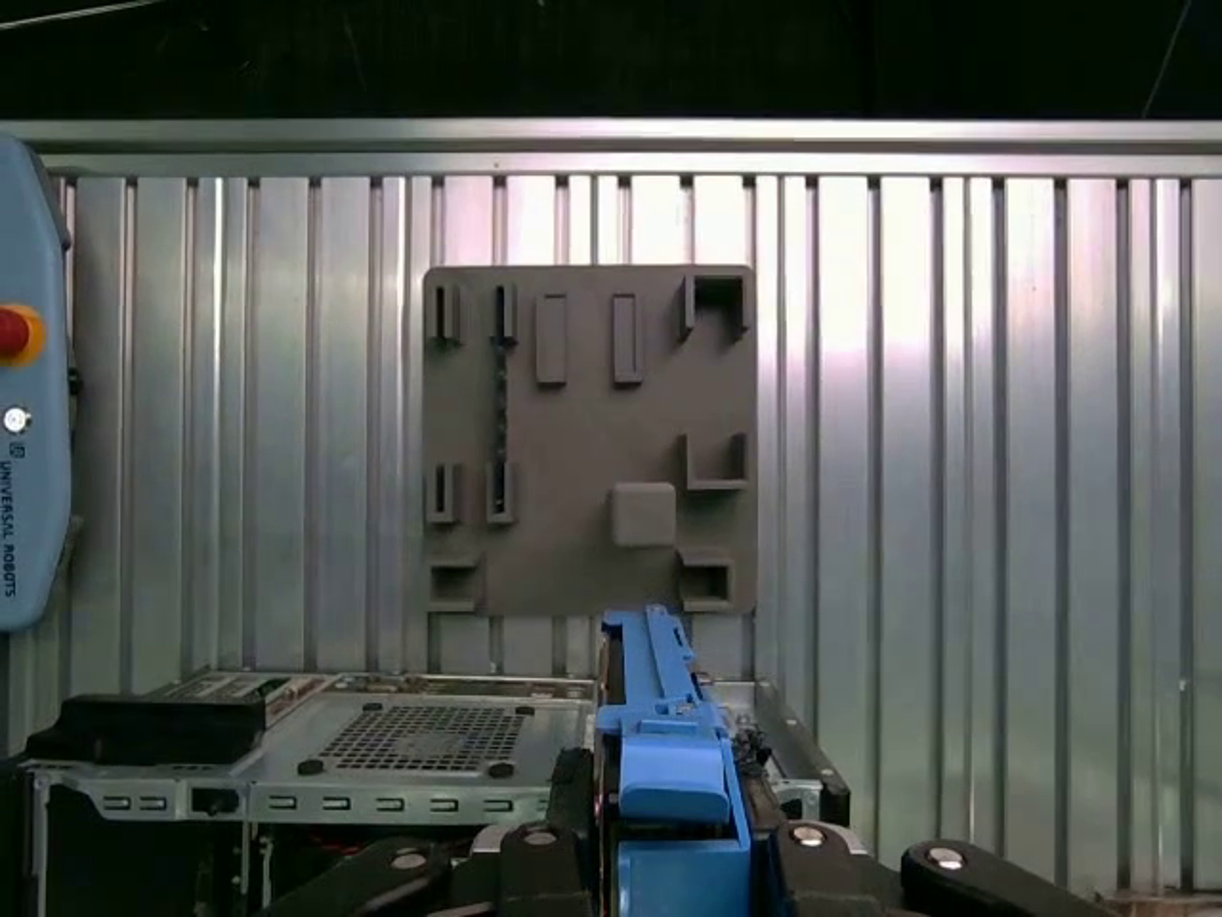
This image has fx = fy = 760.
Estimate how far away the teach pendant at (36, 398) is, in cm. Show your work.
True span: about 27.8 cm
Endpoints: (36, 157), (36, 623)
Span in pixels = 623 - 157 = 466 px
Depth = focal length * true span / span in pixels = 760 * 27.8 / 466 = 45.3 cm
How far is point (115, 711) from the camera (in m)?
0.34
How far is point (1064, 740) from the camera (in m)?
0.47
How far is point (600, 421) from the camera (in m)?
0.47
